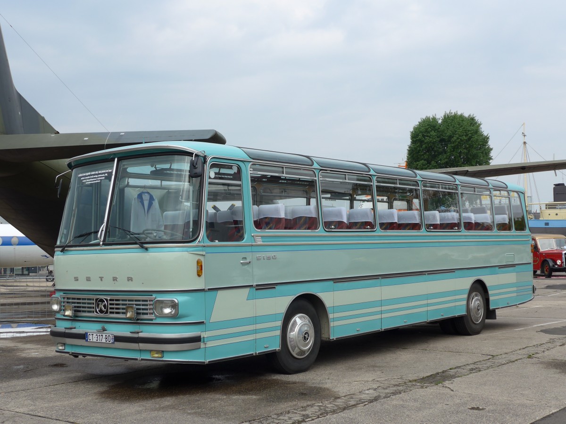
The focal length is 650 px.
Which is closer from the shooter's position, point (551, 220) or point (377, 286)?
point (377, 286)

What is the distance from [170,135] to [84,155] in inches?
192

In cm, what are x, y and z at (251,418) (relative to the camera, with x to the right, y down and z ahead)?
(-29, 193, 605)

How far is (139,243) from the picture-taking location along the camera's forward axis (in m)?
7.16

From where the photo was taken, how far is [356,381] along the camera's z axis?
7883 millimetres

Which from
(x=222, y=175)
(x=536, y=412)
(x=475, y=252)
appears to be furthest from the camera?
(x=475, y=252)

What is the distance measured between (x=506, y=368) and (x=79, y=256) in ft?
18.4

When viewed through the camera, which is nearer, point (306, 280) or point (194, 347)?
point (194, 347)

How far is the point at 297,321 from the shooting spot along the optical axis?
841 cm

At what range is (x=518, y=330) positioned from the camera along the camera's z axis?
12742 mm

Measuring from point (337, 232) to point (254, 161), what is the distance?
185cm

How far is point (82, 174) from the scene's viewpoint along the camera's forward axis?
8.14 metres

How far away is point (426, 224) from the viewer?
11.2m

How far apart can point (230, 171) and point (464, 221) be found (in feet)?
19.8

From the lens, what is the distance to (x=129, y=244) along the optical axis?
7.27m

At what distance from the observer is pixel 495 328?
43.7 feet

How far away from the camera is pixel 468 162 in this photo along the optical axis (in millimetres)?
60500

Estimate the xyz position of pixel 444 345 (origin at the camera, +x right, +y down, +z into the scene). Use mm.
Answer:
(2731, 2259, 11000)

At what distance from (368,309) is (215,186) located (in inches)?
138

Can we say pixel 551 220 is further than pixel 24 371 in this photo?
Yes

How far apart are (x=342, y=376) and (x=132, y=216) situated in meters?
3.32

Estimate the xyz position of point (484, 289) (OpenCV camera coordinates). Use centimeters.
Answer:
(395, 151, 1272)

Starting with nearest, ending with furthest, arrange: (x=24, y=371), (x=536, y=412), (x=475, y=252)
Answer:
(x=536, y=412) < (x=24, y=371) < (x=475, y=252)
